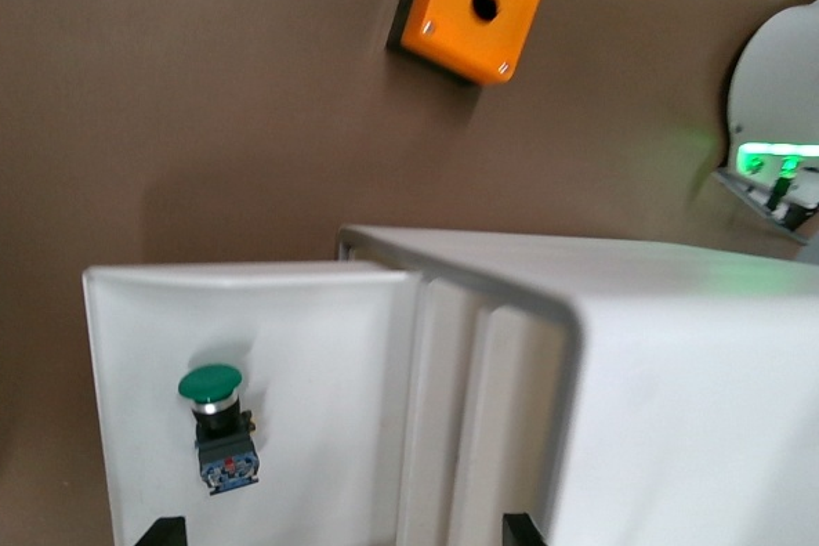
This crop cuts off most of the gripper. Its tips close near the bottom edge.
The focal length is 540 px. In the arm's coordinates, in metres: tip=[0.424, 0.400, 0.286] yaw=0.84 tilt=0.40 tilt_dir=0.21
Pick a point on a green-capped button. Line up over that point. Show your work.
Green-capped button: at (209, 383)
Where the gripper would land: (258, 324)
Gap right in the picture ~ -0.033 m
Gap up in the picture ~ -0.029 m
Picture right, in the arm's axes = (cos(yaw), sin(yaw)) = (cos(0.84), sin(0.84)) = (0.667, 0.745)
Picture up, in the arm's axes = (-sin(yaw), cos(yaw)) = (-0.745, 0.667)
Move = gap right * picture right + gap up * picture up = -0.033 * (0.667, 0.745) + (-0.029) * (-0.745, 0.667) = (0.000, -0.044) m
Goal = tip + move = (0.424, 0.400) + (0.000, -0.044) = (0.424, 0.356) m
Length of the move = sqrt(0.000**2 + (-0.044)**2) = 0.044 m
Lined up before moving (within 0.02 m)? 0.044 >= 0.02, so no
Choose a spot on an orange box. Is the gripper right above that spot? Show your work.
Orange box: at (470, 36)
Where the gripper would land: (258, 324)
Gap right in the picture ~ 0.160 m
Gap up in the picture ~ 0.175 m
Picture right, in the arm's axes = (cos(yaw), sin(yaw)) = (cos(0.84), sin(0.84)) = (0.667, 0.745)
Picture up, in the arm's axes = (-sin(yaw), cos(yaw)) = (-0.745, 0.667)
Move = gap right * picture right + gap up * picture up = 0.160 * (0.667, 0.745) + 0.175 * (-0.745, 0.667) = (-0.024, 0.236) m
Goal = tip + move = (0.424, 0.400) + (-0.024, 0.236) = (0.400, 0.636) m
Length of the move = sqrt((-0.024)**2 + 0.236**2) = 0.237 m
Lined up (within 0.02 m)? 0.237 >= 0.02, so no
